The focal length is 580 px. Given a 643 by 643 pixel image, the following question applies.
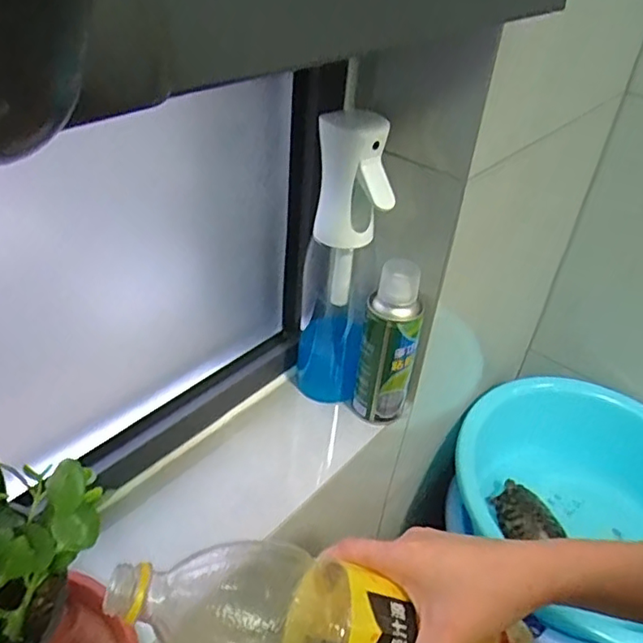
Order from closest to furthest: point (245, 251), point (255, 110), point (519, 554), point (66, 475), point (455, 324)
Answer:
point (66, 475)
point (519, 554)
point (255, 110)
point (245, 251)
point (455, 324)

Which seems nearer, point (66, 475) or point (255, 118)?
point (66, 475)

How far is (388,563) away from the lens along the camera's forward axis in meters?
0.367

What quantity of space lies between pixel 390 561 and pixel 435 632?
0.048 meters

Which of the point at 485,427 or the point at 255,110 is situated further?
the point at 485,427

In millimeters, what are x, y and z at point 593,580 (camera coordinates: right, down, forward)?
(155, 148, 333)

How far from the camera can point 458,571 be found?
0.348 m

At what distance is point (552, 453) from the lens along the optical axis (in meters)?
0.827

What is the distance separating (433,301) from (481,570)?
0.250 meters

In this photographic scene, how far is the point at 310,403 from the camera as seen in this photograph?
597 mm

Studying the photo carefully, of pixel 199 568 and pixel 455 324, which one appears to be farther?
pixel 455 324

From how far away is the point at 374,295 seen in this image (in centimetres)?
51.6

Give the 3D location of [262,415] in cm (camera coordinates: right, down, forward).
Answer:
(-5.9, 9.4, 58.4)

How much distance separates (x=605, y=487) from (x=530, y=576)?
56.6 cm

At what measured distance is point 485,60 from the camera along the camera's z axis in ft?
1.298

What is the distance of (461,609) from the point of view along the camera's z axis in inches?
13.22

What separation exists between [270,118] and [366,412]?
0.282 metres

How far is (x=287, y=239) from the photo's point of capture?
55.7 cm

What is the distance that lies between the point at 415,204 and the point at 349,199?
0.061 metres

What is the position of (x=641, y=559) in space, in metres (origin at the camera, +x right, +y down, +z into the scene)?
(0.185, 0.137, 0.337)

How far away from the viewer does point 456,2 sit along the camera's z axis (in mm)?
343

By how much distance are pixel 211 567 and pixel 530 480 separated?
0.629 meters

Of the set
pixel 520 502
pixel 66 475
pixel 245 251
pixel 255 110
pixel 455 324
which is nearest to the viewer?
pixel 66 475
